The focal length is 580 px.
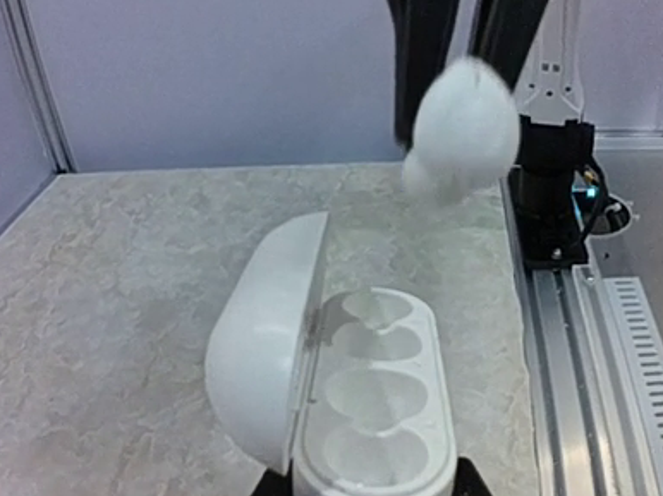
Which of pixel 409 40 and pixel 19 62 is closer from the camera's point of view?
pixel 409 40

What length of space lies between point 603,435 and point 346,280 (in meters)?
0.302

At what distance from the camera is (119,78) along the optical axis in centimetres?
86.3

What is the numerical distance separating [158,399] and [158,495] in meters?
0.102

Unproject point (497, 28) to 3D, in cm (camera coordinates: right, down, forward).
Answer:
(2.8, -3.7, 9.2)

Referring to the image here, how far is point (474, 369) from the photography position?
48.6 centimetres

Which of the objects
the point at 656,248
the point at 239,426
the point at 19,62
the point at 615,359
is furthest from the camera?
the point at 19,62

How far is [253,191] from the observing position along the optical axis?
783 millimetres

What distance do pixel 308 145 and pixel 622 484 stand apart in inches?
25.70

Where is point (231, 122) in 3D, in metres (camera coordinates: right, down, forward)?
(-0.155, -0.190, 0.875)

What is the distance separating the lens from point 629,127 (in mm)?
773

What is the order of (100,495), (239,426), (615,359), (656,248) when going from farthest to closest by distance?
(656,248) > (615,359) > (100,495) > (239,426)

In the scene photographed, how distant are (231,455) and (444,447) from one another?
40.4cm

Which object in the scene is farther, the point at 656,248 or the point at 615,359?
the point at 656,248

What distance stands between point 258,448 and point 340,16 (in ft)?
2.482

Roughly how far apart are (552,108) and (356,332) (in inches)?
19.40

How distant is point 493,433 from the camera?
1.406 ft

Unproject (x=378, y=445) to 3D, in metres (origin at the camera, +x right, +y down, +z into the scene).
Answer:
(0.006, 0.028, 0.080)

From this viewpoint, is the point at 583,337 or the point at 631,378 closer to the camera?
the point at 631,378

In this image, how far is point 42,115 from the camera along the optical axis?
91.1 cm

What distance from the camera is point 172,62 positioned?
0.833 metres

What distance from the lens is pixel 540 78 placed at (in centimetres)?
50.5

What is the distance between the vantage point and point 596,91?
75.1 centimetres
